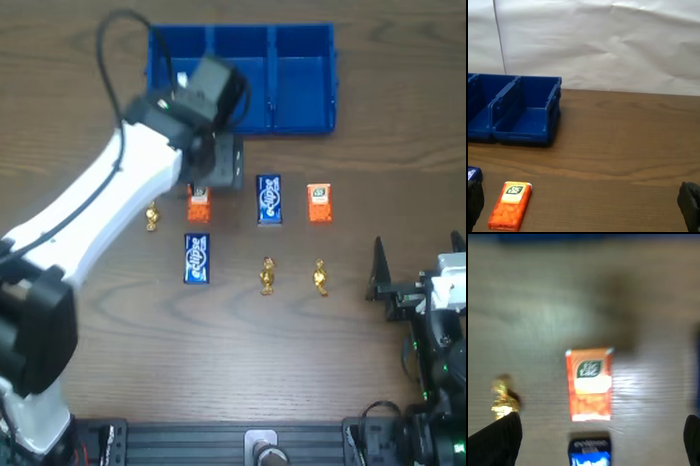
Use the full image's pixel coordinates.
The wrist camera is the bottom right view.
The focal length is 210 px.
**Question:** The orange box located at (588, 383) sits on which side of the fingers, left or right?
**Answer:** left

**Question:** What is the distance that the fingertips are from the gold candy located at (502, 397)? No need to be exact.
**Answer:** 12 cm

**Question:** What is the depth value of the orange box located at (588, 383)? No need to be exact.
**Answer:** 16 cm

